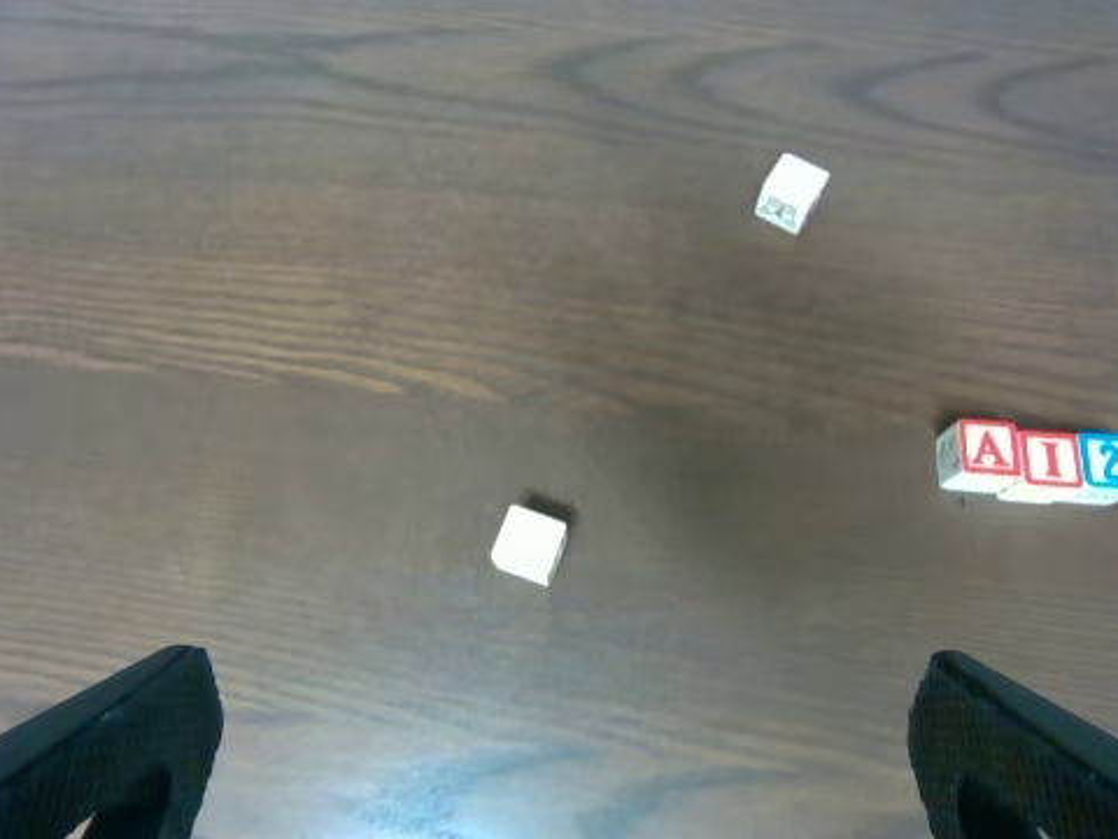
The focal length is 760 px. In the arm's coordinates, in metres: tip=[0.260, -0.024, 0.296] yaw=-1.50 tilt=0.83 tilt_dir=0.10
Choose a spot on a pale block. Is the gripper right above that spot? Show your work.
Pale block: pixel (534, 534)
Going straight down, the gripper lands at: (570, 711)
Gap right in the image ≈ -0.018 m
Gap up in the image ≈ 0.083 m
Image right, in the arm's axes = (cos(yaw), sin(yaw)) = (cos(-1.50), sin(-1.50)) = (0.071, -0.997)
Image up, in the arm's axes = (-sin(yaw), cos(yaw)) = (0.997, 0.071)
Move = gap right · image right + gap up · image up = -0.018 · (0.071, -0.997) + 0.083 · (0.997, 0.071) = (0.081, 0.024) m
Goal = tip + move = (0.260, -0.024) + (0.081, 0.024) = (0.341, 0.000) m
Length of the move = √(0.081² + 0.024²) = 0.084 m
Lined up (within 0.02 m)? 0.084 ≥ 0.02, so no
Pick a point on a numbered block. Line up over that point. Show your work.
Numbered block: pixel (1051, 481)
Going straight down, the gripper lands at: (570, 711)
Gap right in the image ≈ 0.244 m
Gap up in the image ≈ 0.109 m
Image right, in the arm's axes = (cos(yaw), sin(yaw)) = (cos(-1.50), sin(-1.50)) = (0.071, -0.997)
Image up, in the arm's axes = (-sin(yaw), cos(yaw)) = (0.997, 0.071)
Move = gap right · image right + gap up · image up = 0.244 · (0.071, -0.997) + 0.109 · (0.997, 0.071) = (0.126, -0.236) m
Goal = tip + move = (0.260, -0.024) + (0.126, -0.236) = (0.386, -0.260) m
Length of the move = √(0.126² + (-0.236)²) = 0.268 m
Lined up before the move (within 0.02 m)? 0.268 ≥ 0.02, so no
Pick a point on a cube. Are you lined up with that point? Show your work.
Cube: pixel (793, 187)
Going straight down, the gripper lands at: (570, 711)
Gap right in the image ≈ 0.132 m
Gap up in the image ≈ 0.291 m
Image right, in the arm's axes = (cos(yaw), sin(yaw)) = (cos(-1.50), sin(-1.50)) = (0.071, -0.997)
Image up, in the arm's axes = (-sin(yaw), cos(yaw)) = (0.997, 0.071)
Move = gap right · image right + gap up · image up = 0.132 · (0.071, -0.997) + 0.291 · (0.997, 0.071) = (0.299, -0.111) m
Goal = tip + move = (0.260, -0.024) + (0.299, -0.111) = (0.559, -0.135) m
Length of the move = √(0.299² + (-0.111)²) = 0.319 m
Lined up (within 0.02 m)? 0.319 ≥ 0.02, so no
